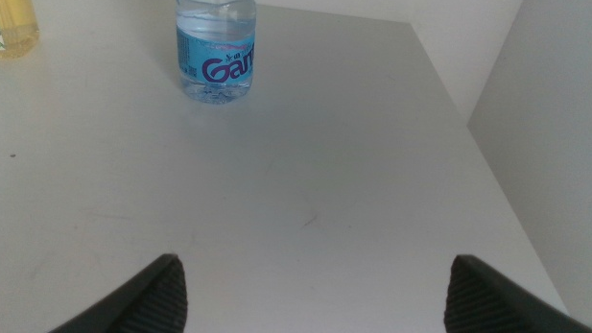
> Is pixel (217, 165) more remote from the camera than pixel (566, 180)?
A) Yes
B) No
B)
> If I drew a straight line from pixel (217, 165) to pixel (302, 77), how long would it be?
A) 0.17 m
B) 0.36 m
A)
> what is distance of pixel (583, 172) to the camera
A) 0.46 m
B) 0.32 m
A)
> Pixel (506, 267) or pixel (302, 77): which one is nearer the camera?
A) pixel (302, 77)
B) pixel (506, 267)
B)
> Between pixel (506, 267) and pixel (489, 319), how far is it?
A) 0.22 m
B) 0.45 m
C) 0.94 m
D) 1.98 m
A)
> For pixel (588, 100) and pixel (489, 319), whose distance to the camera is larger?
A) pixel (588, 100)
B) pixel (489, 319)
A)
